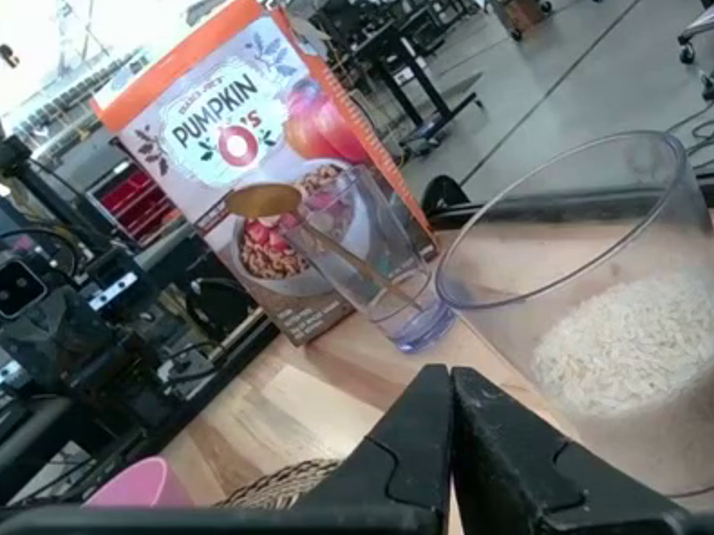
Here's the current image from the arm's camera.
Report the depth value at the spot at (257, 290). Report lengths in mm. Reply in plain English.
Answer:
I'd estimate 618 mm.
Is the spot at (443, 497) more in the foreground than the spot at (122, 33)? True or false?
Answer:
true
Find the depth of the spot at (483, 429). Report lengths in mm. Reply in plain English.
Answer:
It's 77 mm away.
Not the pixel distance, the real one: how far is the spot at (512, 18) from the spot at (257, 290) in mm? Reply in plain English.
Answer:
5111 mm
